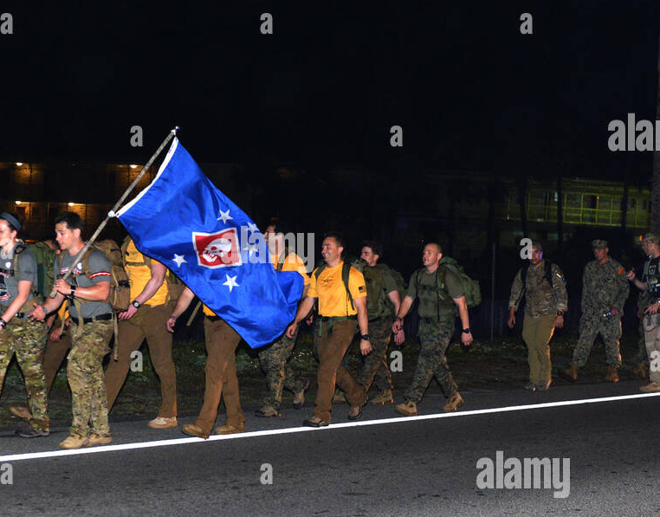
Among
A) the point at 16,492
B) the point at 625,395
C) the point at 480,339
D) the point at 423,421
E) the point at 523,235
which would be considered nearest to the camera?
the point at 16,492

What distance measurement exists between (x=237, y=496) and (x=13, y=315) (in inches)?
103

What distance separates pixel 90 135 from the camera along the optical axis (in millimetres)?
55541

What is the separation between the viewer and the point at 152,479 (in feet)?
24.4

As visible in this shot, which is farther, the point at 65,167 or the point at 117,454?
the point at 65,167

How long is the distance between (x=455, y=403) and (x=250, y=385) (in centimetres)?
306

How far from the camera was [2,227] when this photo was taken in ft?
27.9

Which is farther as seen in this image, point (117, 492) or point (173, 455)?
point (173, 455)

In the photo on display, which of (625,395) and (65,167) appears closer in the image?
(625,395)

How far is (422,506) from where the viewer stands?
22.7 ft

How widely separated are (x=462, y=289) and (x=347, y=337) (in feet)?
5.66

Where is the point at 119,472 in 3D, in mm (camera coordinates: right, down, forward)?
(-1473, 1502, 7639)

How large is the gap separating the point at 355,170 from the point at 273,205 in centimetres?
1367

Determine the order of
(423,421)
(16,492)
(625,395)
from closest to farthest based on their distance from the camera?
1. (16,492)
2. (423,421)
3. (625,395)

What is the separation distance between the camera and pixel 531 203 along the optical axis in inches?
2310

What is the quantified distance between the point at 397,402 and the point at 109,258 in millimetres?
4141

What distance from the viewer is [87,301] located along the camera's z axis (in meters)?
8.49

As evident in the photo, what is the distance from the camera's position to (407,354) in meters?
17.7

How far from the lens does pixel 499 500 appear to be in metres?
7.14

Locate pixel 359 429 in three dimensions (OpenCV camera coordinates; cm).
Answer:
(27, 154, 992)

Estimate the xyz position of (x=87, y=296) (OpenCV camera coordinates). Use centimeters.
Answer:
(-186, 29, 835)

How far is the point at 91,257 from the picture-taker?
8506 millimetres

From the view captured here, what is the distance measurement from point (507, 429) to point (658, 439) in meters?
1.30
